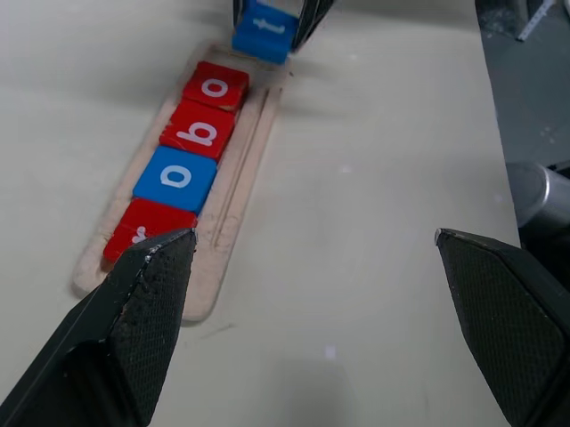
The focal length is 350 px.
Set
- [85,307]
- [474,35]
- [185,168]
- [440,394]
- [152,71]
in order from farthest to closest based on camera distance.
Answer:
[474,35] → [152,71] → [185,168] → [440,394] → [85,307]

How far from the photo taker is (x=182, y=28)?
22.1 centimetres

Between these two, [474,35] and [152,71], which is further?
[474,35]

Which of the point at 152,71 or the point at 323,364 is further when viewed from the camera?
the point at 152,71

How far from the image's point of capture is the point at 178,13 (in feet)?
0.745

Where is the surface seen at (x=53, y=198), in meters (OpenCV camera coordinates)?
(-0.105, -0.007, 0.158)

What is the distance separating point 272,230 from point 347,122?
0.084 metres

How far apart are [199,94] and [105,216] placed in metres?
0.080

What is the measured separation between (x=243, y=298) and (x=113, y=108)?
124mm

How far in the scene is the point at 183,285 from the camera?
0.301 ft

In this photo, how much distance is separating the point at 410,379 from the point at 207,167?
12.9cm

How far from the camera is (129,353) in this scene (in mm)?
63

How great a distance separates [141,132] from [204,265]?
0.267ft

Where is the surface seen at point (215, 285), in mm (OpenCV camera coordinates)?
(-29, 30, 148)

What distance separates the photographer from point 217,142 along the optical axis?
17.7 cm

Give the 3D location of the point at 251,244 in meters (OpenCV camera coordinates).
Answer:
(-0.015, 0.013, 0.162)

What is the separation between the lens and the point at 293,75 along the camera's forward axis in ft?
0.710

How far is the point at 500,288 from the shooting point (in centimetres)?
7.1

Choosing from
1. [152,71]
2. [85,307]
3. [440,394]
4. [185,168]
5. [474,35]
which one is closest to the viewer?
[85,307]

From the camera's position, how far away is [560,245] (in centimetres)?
32.3

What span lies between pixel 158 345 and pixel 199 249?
0.266ft

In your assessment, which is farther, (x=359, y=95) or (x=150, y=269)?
(x=359, y=95)

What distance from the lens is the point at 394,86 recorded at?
223 millimetres
